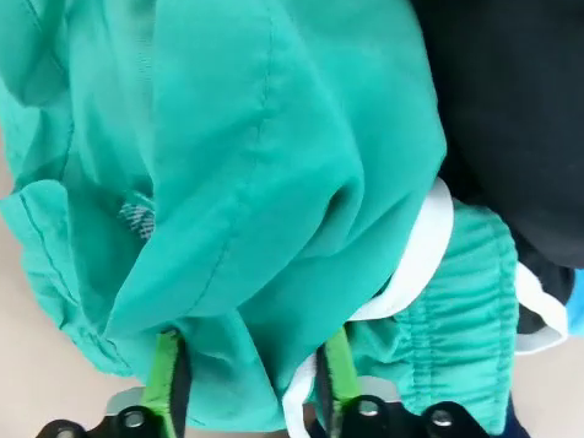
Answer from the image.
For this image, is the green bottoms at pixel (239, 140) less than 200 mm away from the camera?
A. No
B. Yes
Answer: B
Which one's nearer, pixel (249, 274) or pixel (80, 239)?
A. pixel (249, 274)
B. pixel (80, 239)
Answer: A
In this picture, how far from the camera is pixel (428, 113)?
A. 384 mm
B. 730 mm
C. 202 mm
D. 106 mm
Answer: D
